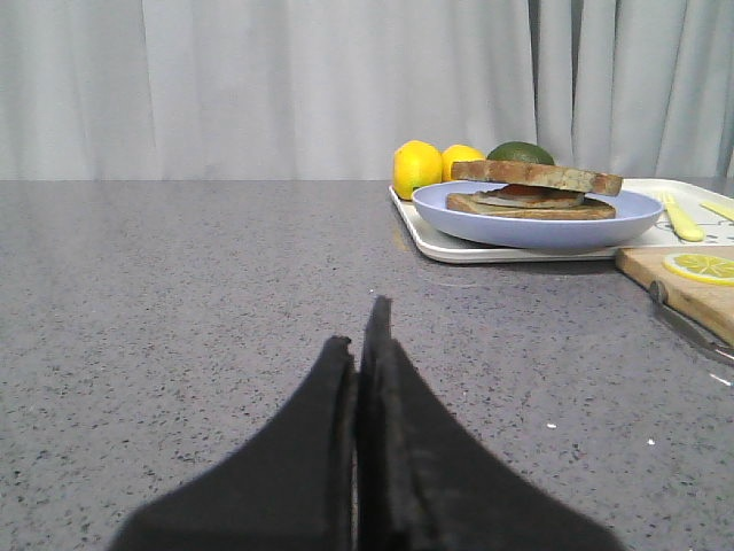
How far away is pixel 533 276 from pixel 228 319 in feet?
0.783

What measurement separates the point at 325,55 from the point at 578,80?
351mm

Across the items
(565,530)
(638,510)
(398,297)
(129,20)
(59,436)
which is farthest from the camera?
(129,20)

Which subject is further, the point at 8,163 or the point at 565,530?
the point at 8,163

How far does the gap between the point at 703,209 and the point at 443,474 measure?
0.681 meters

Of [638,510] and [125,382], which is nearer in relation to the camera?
[638,510]

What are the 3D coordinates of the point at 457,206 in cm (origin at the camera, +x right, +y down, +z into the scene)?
(8.8, -4.3, 55.2)

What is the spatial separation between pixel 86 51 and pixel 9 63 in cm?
9.7

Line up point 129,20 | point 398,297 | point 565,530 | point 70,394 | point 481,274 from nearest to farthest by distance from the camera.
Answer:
point 565,530 → point 70,394 → point 398,297 → point 481,274 → point 129,20

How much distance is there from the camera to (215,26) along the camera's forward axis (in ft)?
2.324

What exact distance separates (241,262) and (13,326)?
6.72 inches

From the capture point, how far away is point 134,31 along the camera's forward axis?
70.2 centimetres

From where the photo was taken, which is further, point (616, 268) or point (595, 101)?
point (595, 101)

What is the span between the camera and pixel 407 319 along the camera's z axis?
37.6 cm

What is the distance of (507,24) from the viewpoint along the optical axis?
73.5 centimetres

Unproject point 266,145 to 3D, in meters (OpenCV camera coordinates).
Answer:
(-0.139, -0.143, 0.770)

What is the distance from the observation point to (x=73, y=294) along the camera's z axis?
1.359 ft

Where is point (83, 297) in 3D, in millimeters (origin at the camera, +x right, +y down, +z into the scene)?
(-205, 34, 408)

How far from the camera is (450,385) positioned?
0.992 feet

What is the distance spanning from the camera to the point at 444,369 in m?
0.317

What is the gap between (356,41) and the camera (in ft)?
2.393

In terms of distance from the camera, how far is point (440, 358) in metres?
0.328

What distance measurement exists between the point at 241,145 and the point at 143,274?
356 mm
